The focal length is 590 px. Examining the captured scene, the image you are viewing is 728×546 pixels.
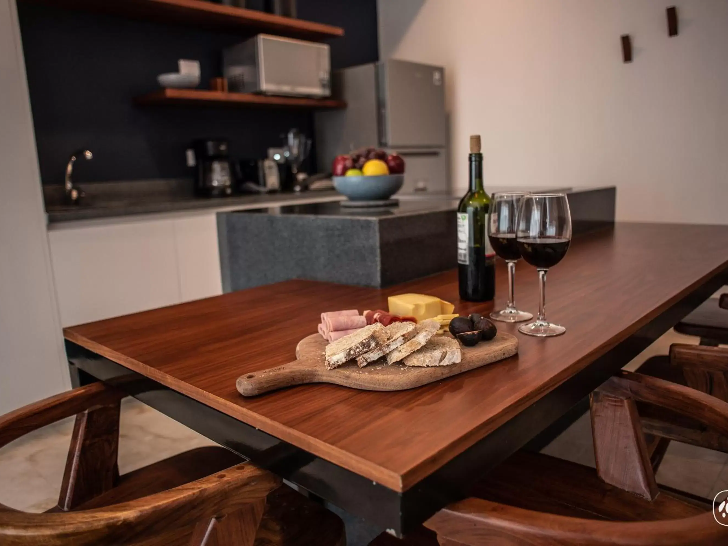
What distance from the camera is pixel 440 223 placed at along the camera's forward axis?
168 centimetres

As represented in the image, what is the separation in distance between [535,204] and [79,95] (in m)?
3.14

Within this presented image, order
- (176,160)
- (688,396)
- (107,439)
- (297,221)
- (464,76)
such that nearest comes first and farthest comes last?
(688,396), (107,439), (297,221), (176,160), (464,76)

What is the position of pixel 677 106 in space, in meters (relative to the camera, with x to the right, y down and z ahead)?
(1.92, -1.02, 3.66)

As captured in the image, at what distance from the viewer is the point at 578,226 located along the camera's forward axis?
233 cm

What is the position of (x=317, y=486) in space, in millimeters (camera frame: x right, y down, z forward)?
(-54, 247, 688)

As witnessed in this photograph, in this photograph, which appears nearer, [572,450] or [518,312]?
[518,312]

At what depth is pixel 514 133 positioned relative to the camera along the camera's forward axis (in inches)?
174

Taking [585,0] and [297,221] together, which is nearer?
[297,221]

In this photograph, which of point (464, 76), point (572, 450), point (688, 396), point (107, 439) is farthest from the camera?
point (464, 76)

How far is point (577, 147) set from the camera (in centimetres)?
411

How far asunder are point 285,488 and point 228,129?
343cm

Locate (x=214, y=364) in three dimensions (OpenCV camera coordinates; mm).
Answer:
(-235, 144, 930)

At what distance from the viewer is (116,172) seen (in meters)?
3.52

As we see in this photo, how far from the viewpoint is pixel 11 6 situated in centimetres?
229

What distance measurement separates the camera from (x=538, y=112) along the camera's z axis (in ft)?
14.0

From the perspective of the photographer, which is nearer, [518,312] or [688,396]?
[688,396]

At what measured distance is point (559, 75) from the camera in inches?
162

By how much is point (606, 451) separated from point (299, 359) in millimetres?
530

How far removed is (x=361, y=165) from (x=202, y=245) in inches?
57.3

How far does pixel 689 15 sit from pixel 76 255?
3.61m

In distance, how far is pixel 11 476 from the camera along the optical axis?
2099 millimetres

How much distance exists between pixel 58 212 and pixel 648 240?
2.33m
